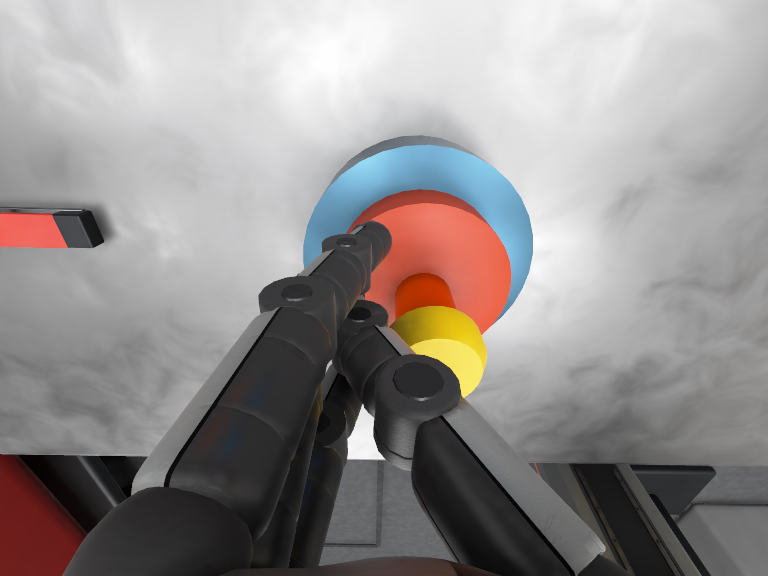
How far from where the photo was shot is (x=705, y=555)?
1877 mm

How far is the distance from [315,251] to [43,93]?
0.212 m

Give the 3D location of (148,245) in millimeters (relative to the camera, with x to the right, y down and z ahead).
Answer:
(-199, -36, 280)

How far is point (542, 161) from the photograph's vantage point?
0.805ft

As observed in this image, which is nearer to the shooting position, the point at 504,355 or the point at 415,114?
the point at 415,114

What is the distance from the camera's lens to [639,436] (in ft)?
1.336

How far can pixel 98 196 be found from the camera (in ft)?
0.851

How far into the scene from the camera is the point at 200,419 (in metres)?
0.047

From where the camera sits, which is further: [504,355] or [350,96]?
[504,355]

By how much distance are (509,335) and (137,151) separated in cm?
34.9

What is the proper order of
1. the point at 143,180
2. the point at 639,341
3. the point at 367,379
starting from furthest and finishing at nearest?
the point at 639,341 > the point at 143,180 > the point at 367,379

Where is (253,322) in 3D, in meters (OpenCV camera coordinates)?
(-0.028, 0.007, 0.070)

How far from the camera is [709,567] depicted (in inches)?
72.97

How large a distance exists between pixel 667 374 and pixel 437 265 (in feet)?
1.102

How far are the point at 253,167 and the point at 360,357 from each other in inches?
8.24

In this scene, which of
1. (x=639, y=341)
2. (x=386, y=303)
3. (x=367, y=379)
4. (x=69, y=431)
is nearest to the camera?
(x=367, y=379)

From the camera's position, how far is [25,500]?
3.724 ft

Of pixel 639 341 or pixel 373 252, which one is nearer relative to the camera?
pixel 373 252

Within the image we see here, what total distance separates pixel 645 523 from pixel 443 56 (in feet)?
3.089

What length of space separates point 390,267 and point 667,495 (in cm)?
256.8

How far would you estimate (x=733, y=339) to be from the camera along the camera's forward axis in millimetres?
330

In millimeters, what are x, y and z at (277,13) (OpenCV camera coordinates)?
(-65, -168, 202)

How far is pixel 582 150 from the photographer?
9.50 inches
